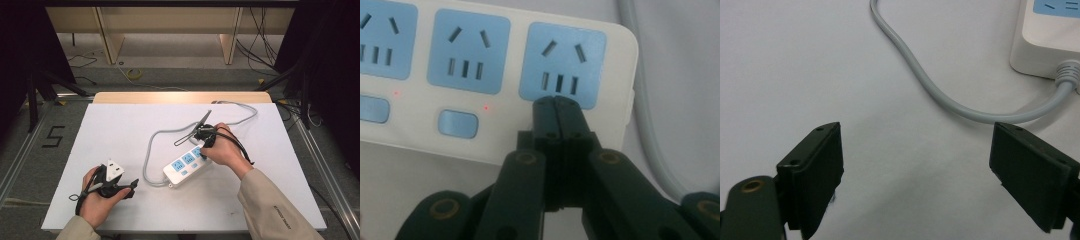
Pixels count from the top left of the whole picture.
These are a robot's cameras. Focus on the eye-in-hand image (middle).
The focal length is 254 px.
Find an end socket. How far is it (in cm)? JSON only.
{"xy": [561, 66], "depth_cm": 11.0}
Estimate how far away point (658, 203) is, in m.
0.05
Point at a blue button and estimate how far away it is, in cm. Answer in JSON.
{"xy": [457, 123], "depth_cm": 11.4}
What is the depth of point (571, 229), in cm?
14.3
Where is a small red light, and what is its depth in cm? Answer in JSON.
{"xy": [485, 107], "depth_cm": 11.3}
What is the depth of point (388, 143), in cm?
11.7
